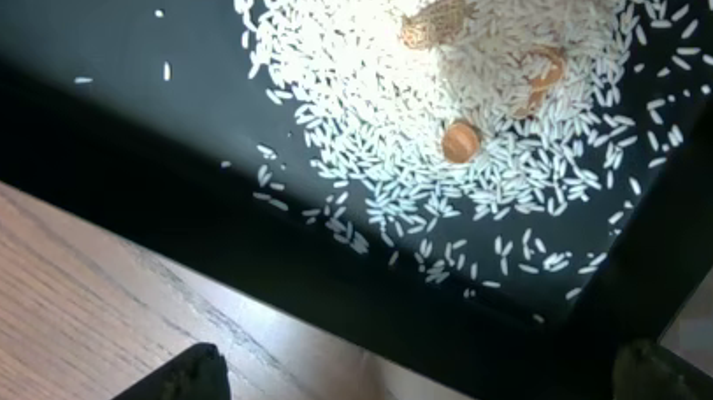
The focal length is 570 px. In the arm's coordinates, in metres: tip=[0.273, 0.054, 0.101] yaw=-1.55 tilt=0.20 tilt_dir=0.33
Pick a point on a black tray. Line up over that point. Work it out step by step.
Black tray: pixel (106, 164)
Where the gripper would land: (433, 185)
Gap right in the image ≈ -0.113 m
Gap up in the image ≈ 0.007 m
Image right, in the arm's axes = (cos(yaw), sin(yaw)) = (cos(-1.55), sin(-1.55)) = (0.021, -1.000)
Image up, in the arm's axes = (-sin(yaw), cos(yaw)) = (1.000, 0.021)
Move = gap right × image right + gap up × image up = -0.113 × (0.021, -1.000) + 0.007 × (1.000, 0.021) = (0.005, 0.113) m
Goal = tip + move = (0.273, 0.054) + (0.005, 0.113) = (0.278, 0.167) m
Distance to move = √(0.005² + 0.113²) = 0.113 m
Lined up to begin with (within 0.02 m)? 0.113 ≥ 0.02, so no
